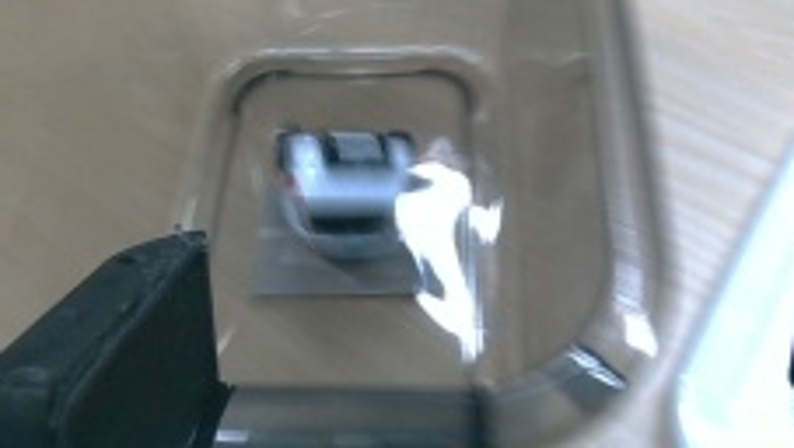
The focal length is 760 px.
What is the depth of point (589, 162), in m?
0.159
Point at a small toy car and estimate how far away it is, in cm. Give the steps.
Location: (344, 166)
Edges: (344, 131), (344, 257)
Apparent size = 257 - 131 = 126 px
Physical size ~ 4.8 cm
Distance from the camera = focal length * physical size / apparent size = 760 * 4.8 / 126 = 29.0 cm
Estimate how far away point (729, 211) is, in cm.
29.6
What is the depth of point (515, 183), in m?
0.297
